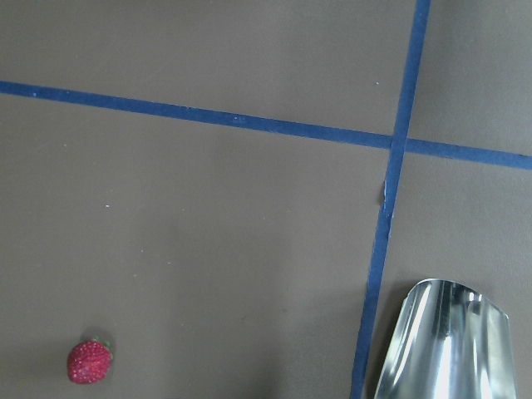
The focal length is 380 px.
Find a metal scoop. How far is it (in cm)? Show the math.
Position in the image: (445, 341)
Endpoints: (391, 338), (510, 338)
Apparent size = 510 - 391 = 119 px
Actual size ≈ 8.3 cm
Depth = focal length · actual size / apparent size = 380 · 8.3 / 119 = 26.5 cm
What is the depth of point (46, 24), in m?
0.303
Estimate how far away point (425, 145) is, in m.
0.280
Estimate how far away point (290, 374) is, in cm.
29.4
